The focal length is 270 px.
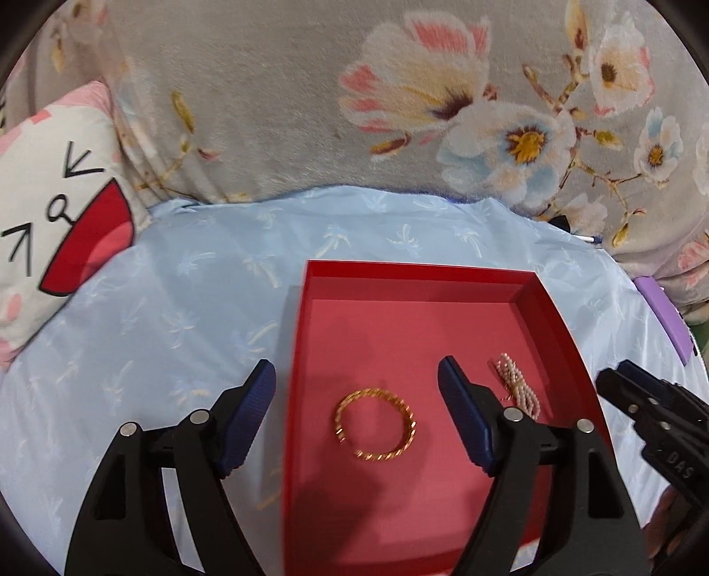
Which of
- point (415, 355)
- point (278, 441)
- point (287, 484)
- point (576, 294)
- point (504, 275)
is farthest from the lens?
point (576, 294)

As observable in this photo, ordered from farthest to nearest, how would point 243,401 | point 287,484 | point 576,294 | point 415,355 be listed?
point 576,294
point 415,355
point 287,484
point 243,401

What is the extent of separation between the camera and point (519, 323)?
261mm

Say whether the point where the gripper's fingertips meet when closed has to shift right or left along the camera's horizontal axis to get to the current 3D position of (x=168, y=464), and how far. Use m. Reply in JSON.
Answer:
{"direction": "left", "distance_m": 0.059}

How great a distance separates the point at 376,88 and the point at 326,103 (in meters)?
0.064

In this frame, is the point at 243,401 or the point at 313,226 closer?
the point at 243,401

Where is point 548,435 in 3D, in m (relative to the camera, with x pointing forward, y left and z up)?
(0.062, -0.062, -0.047)

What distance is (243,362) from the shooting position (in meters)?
0.209

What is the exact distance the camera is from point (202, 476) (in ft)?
0.158

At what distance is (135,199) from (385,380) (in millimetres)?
436

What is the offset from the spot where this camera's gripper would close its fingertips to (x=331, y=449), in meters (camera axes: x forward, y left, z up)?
(0.037, 0.016, -0.079)

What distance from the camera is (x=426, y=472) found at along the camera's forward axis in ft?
0.517

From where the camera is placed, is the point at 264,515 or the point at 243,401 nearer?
the point at 243,401

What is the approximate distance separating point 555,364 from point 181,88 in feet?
1.781

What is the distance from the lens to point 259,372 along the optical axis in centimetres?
9.8

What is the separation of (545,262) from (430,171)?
0.686 feet

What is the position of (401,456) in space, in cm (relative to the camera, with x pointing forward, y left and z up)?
(16.7, -3.3, -12.0)

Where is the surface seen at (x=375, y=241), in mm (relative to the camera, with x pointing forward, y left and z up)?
(313, -24, 54)

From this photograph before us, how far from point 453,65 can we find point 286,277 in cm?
31.2

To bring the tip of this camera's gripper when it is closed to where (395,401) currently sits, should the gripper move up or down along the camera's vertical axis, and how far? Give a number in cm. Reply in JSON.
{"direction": "down", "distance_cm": 5.3}

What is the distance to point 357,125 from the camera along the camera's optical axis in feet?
0.991

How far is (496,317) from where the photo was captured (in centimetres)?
26.5

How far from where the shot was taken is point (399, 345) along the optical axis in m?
0.236

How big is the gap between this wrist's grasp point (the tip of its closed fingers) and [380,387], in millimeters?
91

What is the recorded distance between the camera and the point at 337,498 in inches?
5.58

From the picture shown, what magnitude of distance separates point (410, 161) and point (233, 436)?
0.370 m

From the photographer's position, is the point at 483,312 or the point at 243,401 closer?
the point at 243,401
